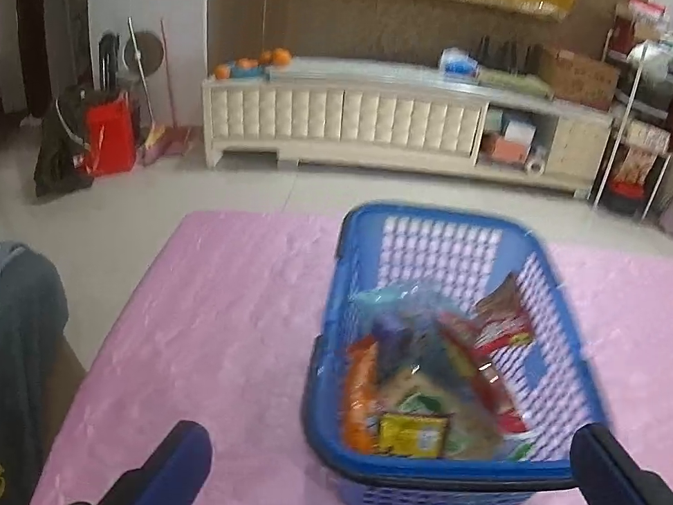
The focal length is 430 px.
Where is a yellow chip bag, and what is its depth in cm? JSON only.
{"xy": [414, 434], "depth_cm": 30.3}
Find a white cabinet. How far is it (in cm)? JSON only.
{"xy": [382, 126], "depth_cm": 158.2}
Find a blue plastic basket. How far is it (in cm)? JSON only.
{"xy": [555, 333], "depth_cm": 30.8}
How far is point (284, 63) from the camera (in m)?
1.454
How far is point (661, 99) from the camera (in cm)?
141.3
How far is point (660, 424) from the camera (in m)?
0.379
